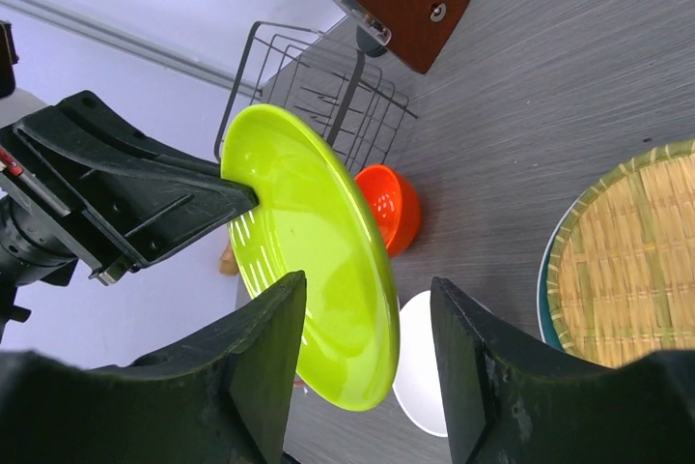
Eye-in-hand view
> Given the orange-red bowl seen at (392, 205) and the lime-green plate seen at (311, 251), which one is farther from the end-effector's fingertips?
the orange-red bowl
> Say the gripper slides left. Does it end up farther from the tan plate seen at (678, 251)? Reply YES or NO.
YES
> In the direction the gripper is pointing, would moving 30 mm take the fingertips beyond the tan plate seen at (678, 251)? Reply YES or NO.
NO
